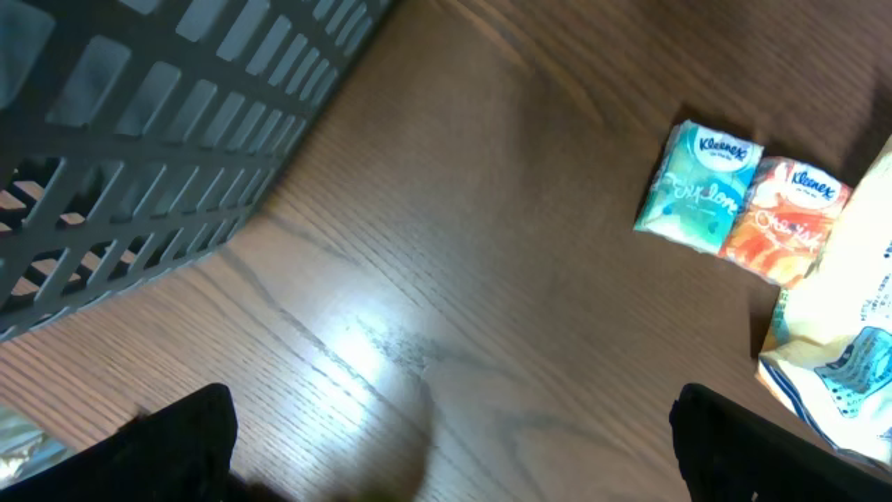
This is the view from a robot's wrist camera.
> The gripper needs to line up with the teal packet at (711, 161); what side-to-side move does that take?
Right 16.5 centimetres
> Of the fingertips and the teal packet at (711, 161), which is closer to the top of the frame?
The teal packet at (711, 161)
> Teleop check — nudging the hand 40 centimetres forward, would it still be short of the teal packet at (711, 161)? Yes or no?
No
